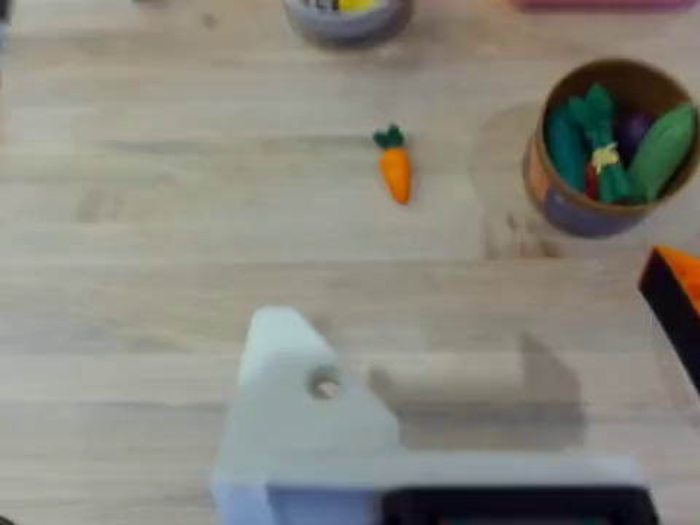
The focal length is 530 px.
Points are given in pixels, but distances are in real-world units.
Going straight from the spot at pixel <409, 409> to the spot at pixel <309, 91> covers 387 millimetres.
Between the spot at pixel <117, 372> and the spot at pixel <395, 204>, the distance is 332 millimetres.
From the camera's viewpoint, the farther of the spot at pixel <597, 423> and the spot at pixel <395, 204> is the spot at pixel <395, 204>.
